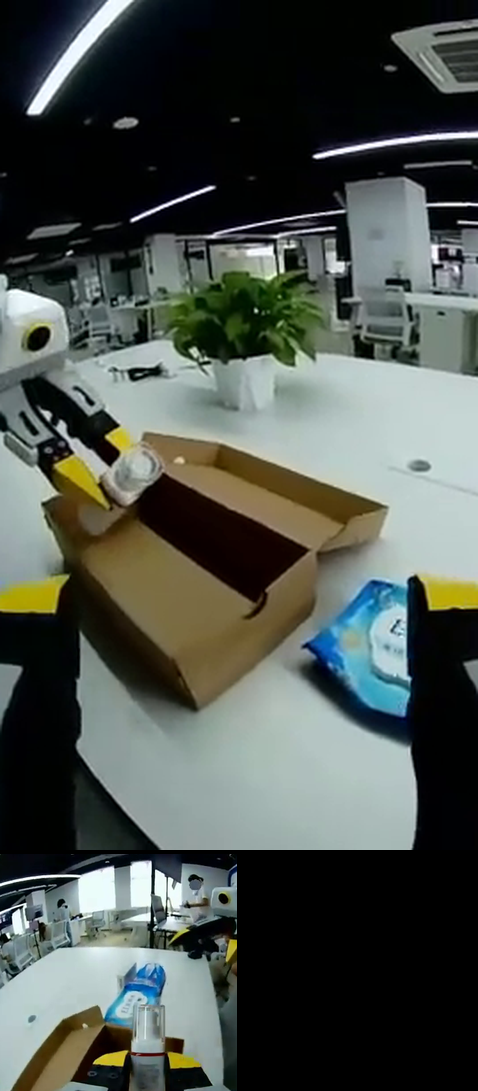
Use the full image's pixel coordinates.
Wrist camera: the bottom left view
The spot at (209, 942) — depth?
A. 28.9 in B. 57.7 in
B. 57.7 in
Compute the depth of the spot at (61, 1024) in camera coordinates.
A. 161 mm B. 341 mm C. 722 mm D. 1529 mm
B. 341 mm
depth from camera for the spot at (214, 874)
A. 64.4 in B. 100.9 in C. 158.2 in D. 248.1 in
B. 100.9 in
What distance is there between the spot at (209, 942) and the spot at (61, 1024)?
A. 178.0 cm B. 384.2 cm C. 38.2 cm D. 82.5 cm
A. 178.0 cm
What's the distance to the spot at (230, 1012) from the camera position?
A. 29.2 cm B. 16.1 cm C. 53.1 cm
A. 29.2 cm
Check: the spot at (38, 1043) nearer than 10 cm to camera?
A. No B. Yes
A. No
